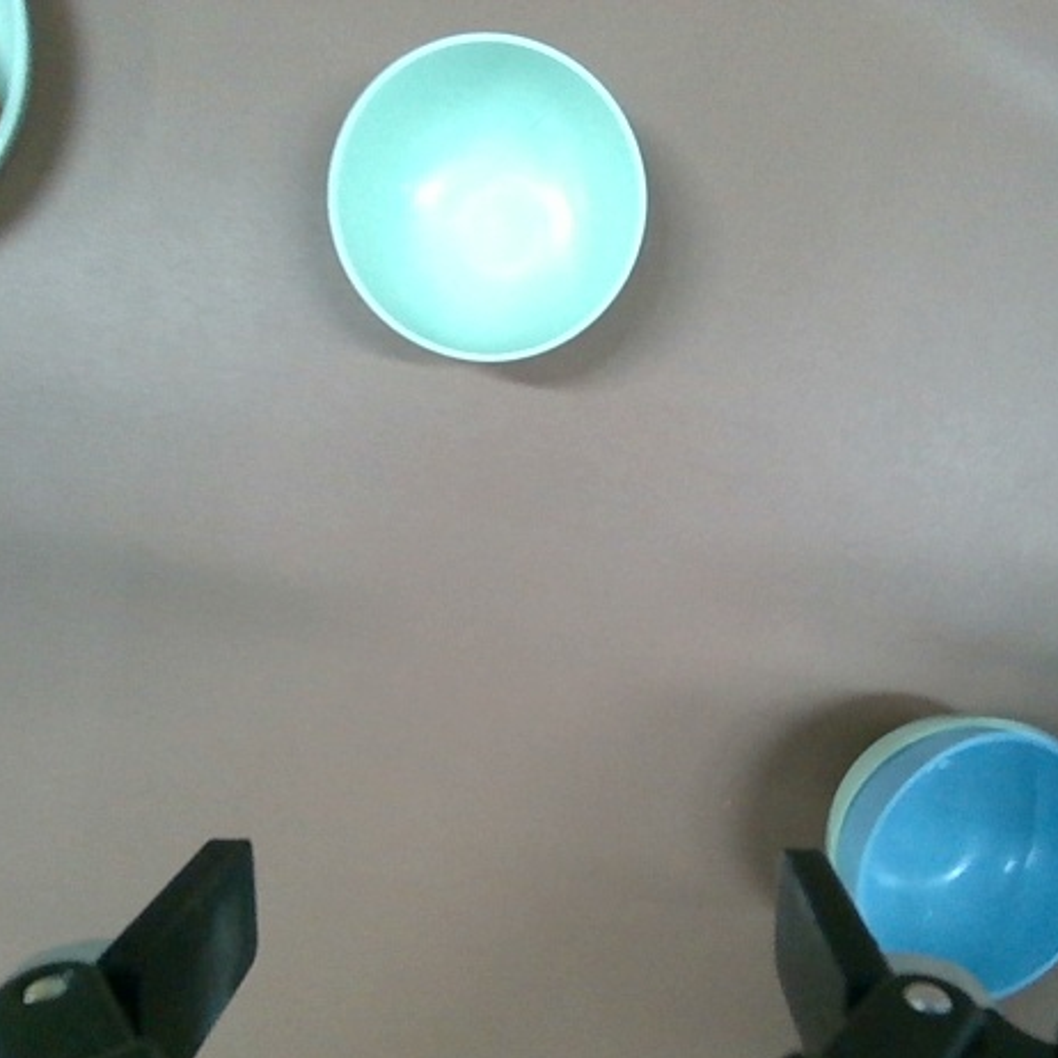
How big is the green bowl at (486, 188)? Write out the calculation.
True size ≈ 13.6 cm
Edges: (373, 82), (601, 310)
Size in the image = sqrt((601 - 373)^2 + (310 - 82)^2) = 322 px
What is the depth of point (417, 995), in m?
0.48
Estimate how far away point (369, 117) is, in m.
0.38
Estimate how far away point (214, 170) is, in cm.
42.5
